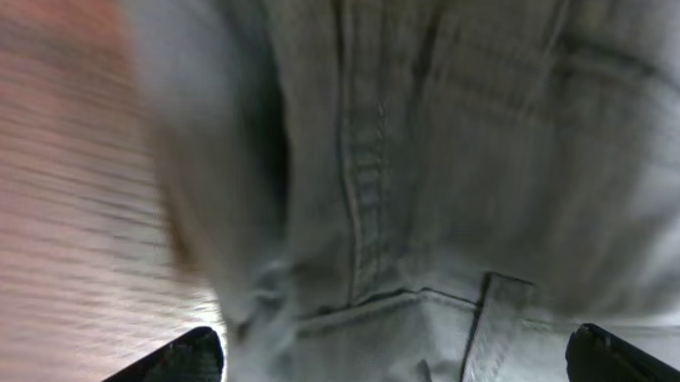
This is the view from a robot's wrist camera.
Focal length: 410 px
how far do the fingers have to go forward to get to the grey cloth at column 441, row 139 approx. 4.6 cm
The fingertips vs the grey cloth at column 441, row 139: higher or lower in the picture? lower
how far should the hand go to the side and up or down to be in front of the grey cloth right 1.4 cm, then up 3.6 cm
